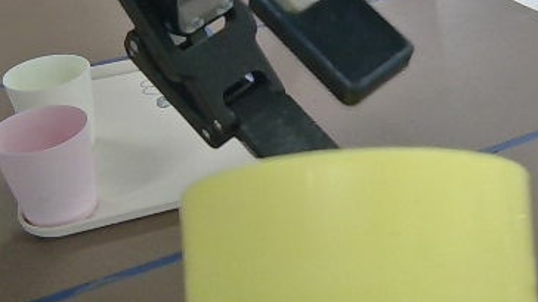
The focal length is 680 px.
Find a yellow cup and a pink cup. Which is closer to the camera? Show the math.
Yellow cup: at (361, 296), depth ≈ 11.3 cm
Pink cup: at (43, 153), depth ≈ 51.8 cm
Depths: 11.3 < 51.8
Closer to the camera: yellow cup
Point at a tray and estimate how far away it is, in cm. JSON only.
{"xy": [151, 156], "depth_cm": 65.4}
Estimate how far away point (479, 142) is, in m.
0.639
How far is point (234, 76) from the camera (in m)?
0.293
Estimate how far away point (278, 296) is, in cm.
11.6
